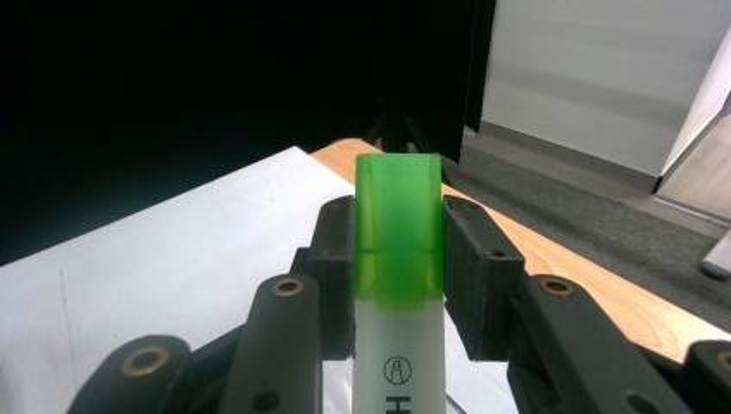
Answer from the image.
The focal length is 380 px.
Question: From the camera, how far is the green cap @ 397,228?
A: 4.7 centimeters B: 9.2 centimeters C: 2.4 centimeters
Answer: B

Question: From the camera, how far is the spot at 654,188?
A: 188.1 centimeters B: 133.0 centimeters
Answer: B

Question: From the camera, how far is the spot at 695,244?
A: 54.3 centimeters B: 115.9 centimeters
Answer: B

